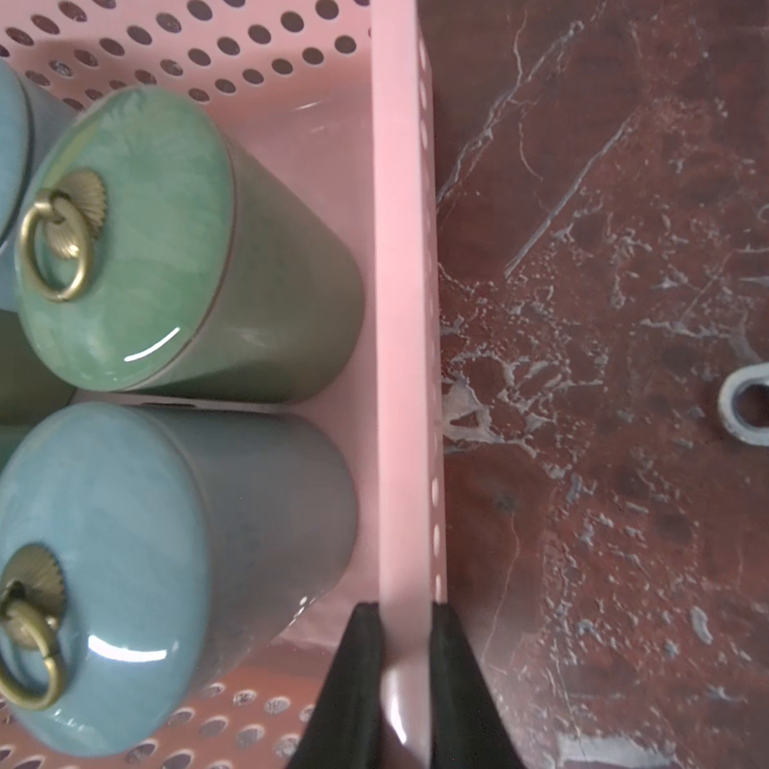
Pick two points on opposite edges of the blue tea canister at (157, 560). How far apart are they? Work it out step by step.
Real size ≈ 7.7 cm
Opposite edges: (47, 418), (238, 663)
Size in pixels = √((238 - 47)² + (663 - 418)²) = 311 px
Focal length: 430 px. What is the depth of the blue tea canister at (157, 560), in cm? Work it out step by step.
Distance from the camera = focal length · real size / size in pixels = 430 · 7.7 / 311 = 10.6 cm
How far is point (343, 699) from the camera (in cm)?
6.7
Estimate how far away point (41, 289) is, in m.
0.107
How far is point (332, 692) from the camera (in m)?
0.068
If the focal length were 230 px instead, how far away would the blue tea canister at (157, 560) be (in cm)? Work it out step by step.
Distance from the camera = focal length · real size / size in pixels = 230 · 7.7 / 311 = 5.7 cm
